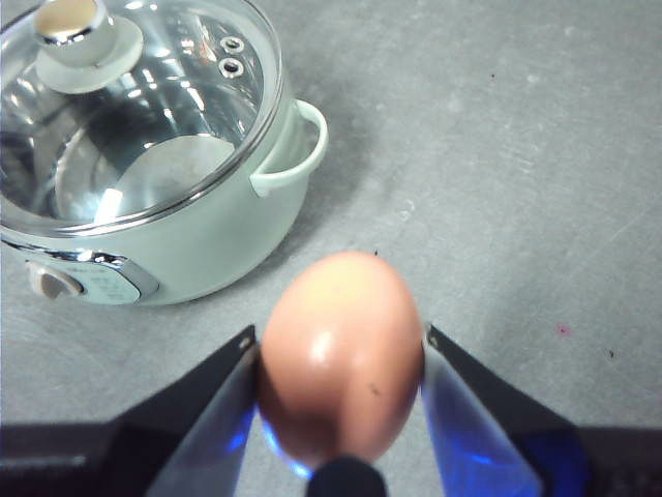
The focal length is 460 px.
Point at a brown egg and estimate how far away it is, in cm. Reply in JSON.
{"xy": [341, 356], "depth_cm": 10.2}
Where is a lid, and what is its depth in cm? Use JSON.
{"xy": [137, 100], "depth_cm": 43.1}
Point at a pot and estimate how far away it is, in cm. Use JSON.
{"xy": [159, 161], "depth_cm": 44.1}
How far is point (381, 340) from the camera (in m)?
0.106
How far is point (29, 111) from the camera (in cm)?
38.3
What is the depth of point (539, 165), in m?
0.434
